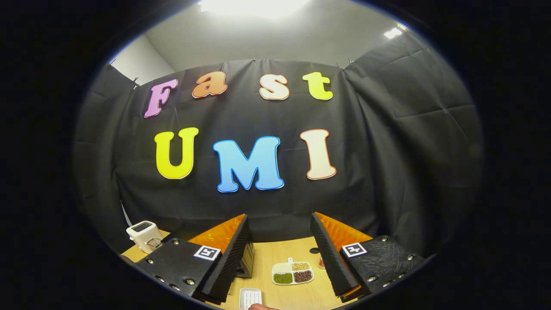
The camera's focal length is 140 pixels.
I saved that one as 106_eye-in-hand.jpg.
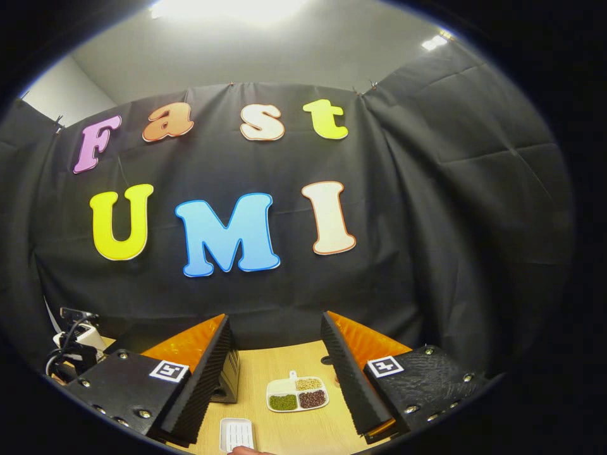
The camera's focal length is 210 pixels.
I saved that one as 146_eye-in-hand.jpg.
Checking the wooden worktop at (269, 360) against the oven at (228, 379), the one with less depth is the oven.
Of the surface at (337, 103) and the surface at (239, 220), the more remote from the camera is the surface at (337, 103).
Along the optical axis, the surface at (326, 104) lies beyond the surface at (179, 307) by 0.26 meters.
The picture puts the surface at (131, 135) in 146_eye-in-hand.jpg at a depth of 0.53 meters.
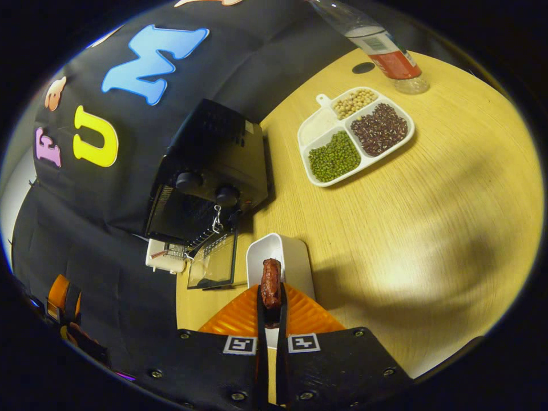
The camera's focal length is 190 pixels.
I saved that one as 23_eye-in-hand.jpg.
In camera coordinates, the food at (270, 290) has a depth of 0.11 meters.
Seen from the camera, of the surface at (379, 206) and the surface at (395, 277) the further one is the surface at (379, 206).
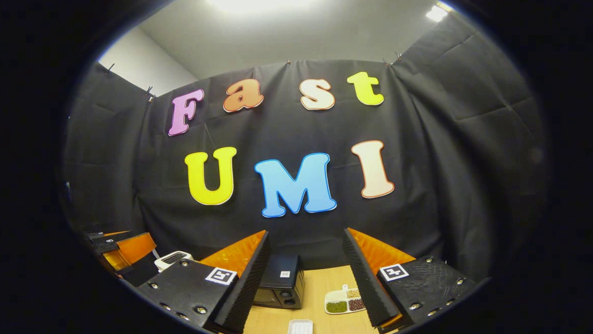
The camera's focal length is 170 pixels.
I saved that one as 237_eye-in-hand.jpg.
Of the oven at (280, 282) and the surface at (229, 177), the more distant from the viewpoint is the surface at (229, 177).
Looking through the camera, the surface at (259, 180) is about 0.73 meters away.
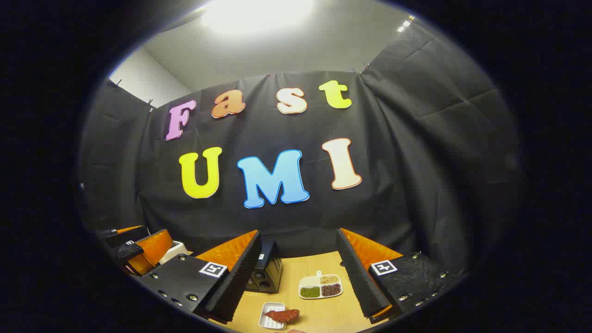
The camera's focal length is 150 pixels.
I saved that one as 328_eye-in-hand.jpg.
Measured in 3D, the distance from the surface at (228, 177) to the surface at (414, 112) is 1.07 meters.
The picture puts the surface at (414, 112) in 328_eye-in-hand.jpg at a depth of 0.53 meters.
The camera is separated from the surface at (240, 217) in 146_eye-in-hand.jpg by 0.66 meters.
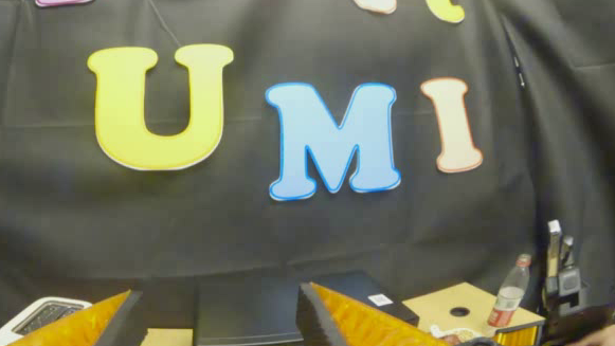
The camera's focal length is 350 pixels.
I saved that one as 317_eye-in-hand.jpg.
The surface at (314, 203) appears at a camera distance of 0.84 meters.
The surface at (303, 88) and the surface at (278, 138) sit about 0.15 meters from each other.
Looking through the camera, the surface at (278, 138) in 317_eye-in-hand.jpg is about 0.81 meters away.
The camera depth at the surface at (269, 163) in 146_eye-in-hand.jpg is 0.71 meters.
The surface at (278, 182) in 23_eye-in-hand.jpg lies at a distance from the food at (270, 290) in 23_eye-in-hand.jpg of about 0.23 meters.
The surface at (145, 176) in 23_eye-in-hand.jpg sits 0.62 meters from the camera.
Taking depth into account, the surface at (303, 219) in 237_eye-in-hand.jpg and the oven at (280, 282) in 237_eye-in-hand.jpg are 0.36 meters apart.
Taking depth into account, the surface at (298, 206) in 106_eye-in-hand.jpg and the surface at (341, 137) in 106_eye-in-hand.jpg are 0.51 meters apart.
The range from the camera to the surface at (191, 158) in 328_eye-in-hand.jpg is 0.72 meters.
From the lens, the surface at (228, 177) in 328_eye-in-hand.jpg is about 0.73 meters away.
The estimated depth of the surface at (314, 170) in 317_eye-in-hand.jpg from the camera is 0.85 meters.
